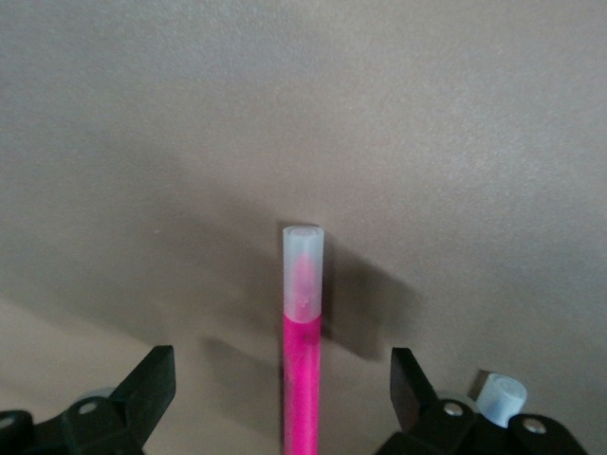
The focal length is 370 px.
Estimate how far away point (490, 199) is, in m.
0.13
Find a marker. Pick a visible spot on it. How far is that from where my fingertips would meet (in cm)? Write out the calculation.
Where the fingertips would meet: pixel (283, 370), depth ≈ 16.4 cm
Marker: pixel (303, 342), depth ≈ 15.0 cm
Ahead = object depth - fingertip depth = 15.0 - 16.4 = -1.4 cm
Right of the fingertips ≈ 0.9 cm
Down from the fingertips ≈ -1.7 cm
Distance = sqrt(ahead^2 + right^2 + down^2) = sqrt((-1.4)^2 + 0.9^2 + (-1.7)^2) = 2.4 cm
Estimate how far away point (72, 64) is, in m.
0.13
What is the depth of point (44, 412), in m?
0.18
